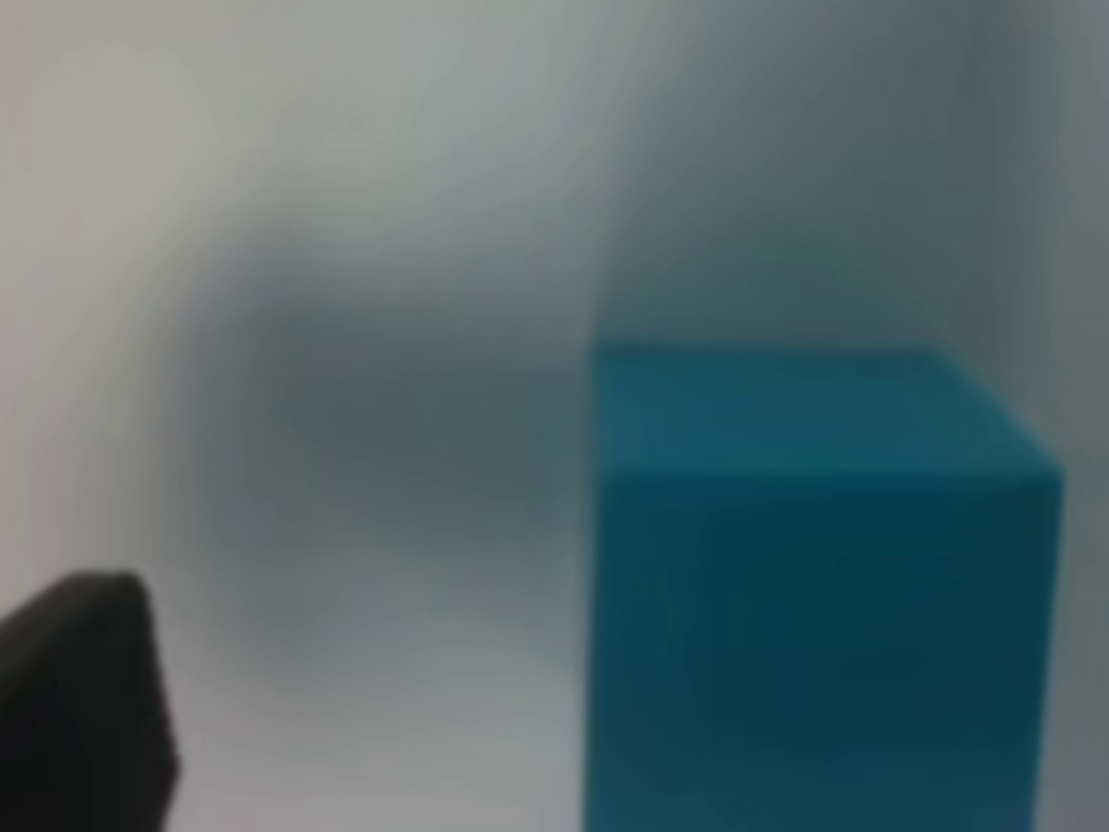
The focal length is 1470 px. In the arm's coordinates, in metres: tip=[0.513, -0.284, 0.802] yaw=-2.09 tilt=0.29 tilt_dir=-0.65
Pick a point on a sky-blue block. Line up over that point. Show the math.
Sky-blue block: at (831, 527)
Spot straight below the gripper: (713, 604)
Error right in the picture ~ 0.010 m
Error up in the picture ~ 0.006 m
Picture right, in the arm's axes = (cos(yaw), sin(yaw)) = (cos(-2.09), sin(-2.09)) = (-0.496, -0.868)
Picture up, in the arm's axes = (-sin(yaw), cos(yaw)) = (0.868, -0.496)
Move = error right * picture right + error up * picture up = 0.010 * (-0.496, -0.868) + 0.006 * (0.868, -0.496) = (0.000, -0.012) m
Target = tip + move = (0.513, -0.284) + (0.000, -0.012) = (0.513, -0.296) m
Distance to move = sqrt(0.000**2 + (-0.012)**2) = 0.012 m
Lined up already (within 0.02 m)? 0.012 < 0.02, so yes
